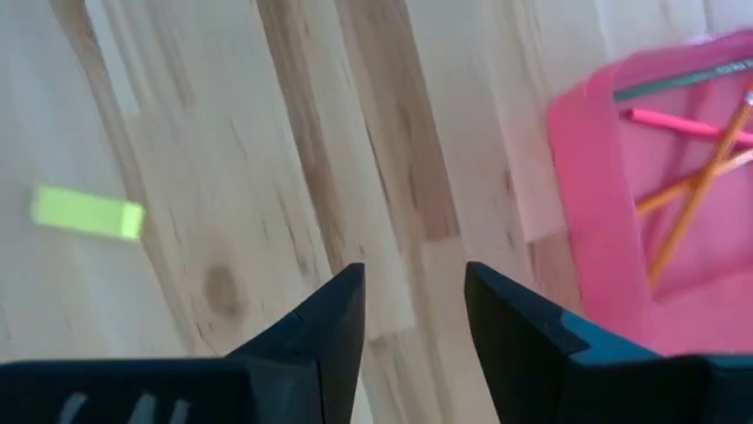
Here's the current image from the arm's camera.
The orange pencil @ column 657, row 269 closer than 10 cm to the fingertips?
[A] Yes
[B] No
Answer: [B] No
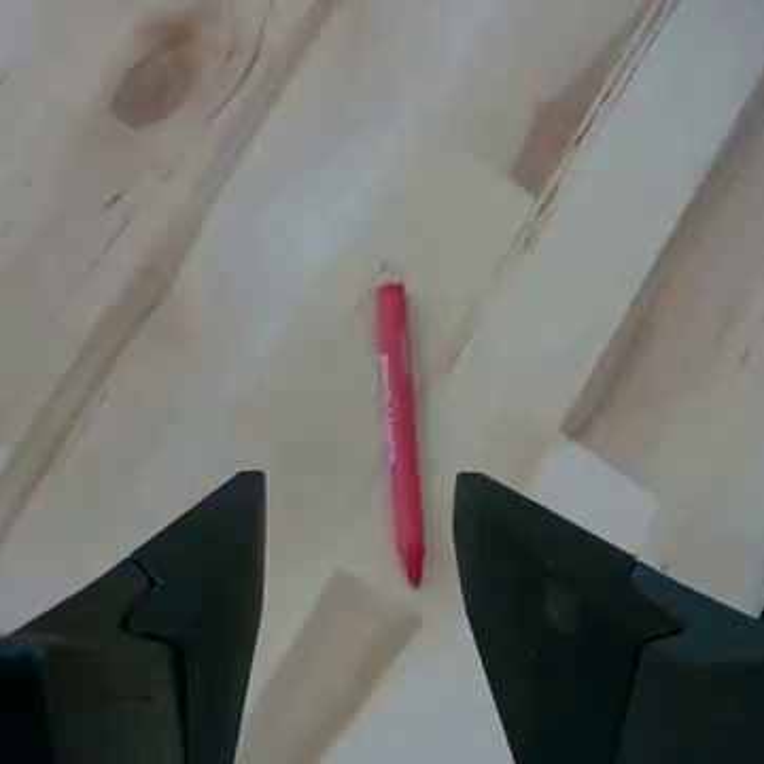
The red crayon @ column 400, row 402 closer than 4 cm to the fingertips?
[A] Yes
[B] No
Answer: [B] No
